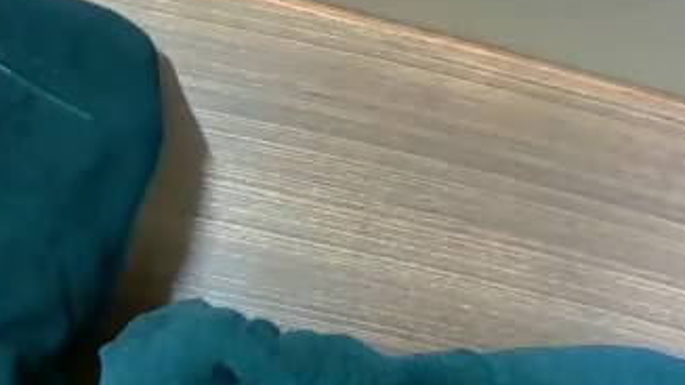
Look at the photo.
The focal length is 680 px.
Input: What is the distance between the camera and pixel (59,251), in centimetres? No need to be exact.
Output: 32 cm
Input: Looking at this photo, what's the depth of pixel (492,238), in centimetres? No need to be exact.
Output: 43 cm
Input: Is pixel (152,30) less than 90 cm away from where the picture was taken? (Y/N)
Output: Y
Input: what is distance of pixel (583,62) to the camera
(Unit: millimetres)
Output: 482 mm
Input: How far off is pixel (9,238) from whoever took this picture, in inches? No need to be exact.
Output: 12 in
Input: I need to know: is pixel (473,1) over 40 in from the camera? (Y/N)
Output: N
